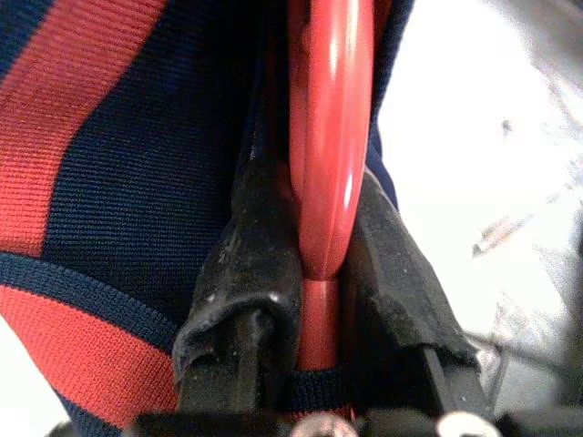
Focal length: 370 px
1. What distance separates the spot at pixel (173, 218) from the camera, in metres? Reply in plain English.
Relative to the camera, the spot at pixel (173, 218) sits at a depth of 0.09m.
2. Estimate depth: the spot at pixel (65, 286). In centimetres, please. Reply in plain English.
The spot at pixel (65, 286) is at a depth of 8cm.
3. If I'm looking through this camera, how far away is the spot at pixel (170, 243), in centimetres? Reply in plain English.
Measured from the camera, the spot at pixel (170, 243) is 9cm away.
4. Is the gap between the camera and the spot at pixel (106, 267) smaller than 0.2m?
Yes
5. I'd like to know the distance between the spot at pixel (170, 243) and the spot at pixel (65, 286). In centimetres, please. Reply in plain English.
Going straight from the spot at pixel (170, 243) to the spot at pixel (65, 286) covers 2cm.
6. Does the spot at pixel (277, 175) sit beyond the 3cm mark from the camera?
Yes
